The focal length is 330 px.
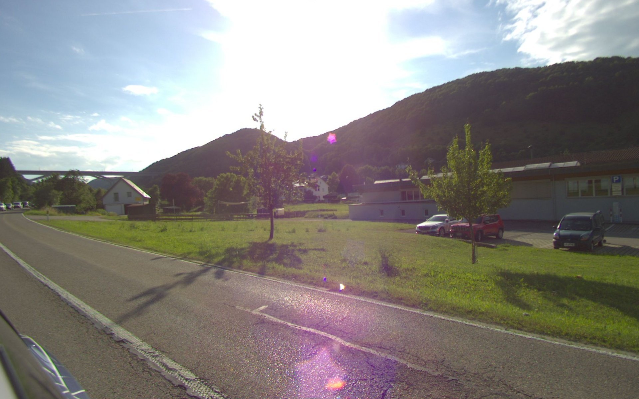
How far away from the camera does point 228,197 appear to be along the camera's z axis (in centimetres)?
6753

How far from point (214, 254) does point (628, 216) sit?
32266 millimetres

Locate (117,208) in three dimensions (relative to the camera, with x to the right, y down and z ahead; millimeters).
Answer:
(-41517, 2133, 69929)

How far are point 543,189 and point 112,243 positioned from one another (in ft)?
113

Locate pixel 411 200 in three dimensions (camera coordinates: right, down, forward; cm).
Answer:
(1365, 27, 4681)

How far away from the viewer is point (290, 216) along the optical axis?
5698 cm

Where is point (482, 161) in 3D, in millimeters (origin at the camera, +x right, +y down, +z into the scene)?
(5791, -1238, 11428)

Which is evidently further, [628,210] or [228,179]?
[228,179]

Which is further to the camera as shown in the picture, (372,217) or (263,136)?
(372,217)

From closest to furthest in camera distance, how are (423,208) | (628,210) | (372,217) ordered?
1. (628,210)
2. (423,208)
3. (372,217)

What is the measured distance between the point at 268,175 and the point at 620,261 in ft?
51.1

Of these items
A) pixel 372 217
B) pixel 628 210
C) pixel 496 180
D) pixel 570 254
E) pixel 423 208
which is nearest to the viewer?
pixel 496 180

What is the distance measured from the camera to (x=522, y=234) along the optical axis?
24.4 metres

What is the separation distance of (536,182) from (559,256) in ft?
63.0

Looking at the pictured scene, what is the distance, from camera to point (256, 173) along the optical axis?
1877 cm

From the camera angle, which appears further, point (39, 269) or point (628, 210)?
point (628, 210)

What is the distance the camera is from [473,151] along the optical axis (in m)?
11.1

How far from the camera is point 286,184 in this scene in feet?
61.9

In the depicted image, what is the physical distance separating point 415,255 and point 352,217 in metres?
34.2

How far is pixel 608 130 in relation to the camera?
1053 inches

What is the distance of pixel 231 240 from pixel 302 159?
5.27 metres

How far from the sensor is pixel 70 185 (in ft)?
205

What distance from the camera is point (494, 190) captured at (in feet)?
35.2
